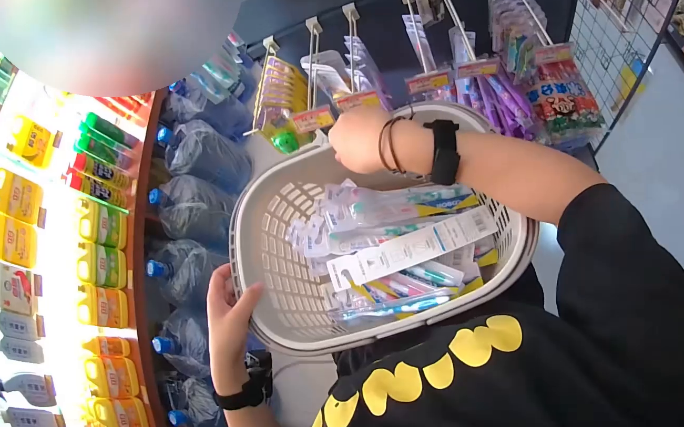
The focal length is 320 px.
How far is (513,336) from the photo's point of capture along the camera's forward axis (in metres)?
0.216

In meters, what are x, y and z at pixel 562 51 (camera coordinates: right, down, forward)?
(0.376, -0.278, 0.411)

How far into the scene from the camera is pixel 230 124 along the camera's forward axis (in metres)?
1.485

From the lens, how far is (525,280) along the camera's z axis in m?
0.283

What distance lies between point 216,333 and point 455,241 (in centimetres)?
32.6

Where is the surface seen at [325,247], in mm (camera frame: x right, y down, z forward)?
(-23, 47, 441)

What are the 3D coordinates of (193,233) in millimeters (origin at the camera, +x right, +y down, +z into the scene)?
(-569, 87, 1138)

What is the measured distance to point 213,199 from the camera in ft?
3.858

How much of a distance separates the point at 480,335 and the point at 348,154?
0.231 m

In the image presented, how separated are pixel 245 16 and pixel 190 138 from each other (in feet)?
2.067

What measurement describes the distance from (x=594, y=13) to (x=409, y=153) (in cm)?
75.0

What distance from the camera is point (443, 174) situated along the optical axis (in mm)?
288

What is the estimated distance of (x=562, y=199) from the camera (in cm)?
23.8

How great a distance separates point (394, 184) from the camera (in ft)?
1.734

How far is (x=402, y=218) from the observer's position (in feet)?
1.420

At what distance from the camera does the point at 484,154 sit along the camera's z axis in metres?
0.257

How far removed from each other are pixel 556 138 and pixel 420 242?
2.003 ft
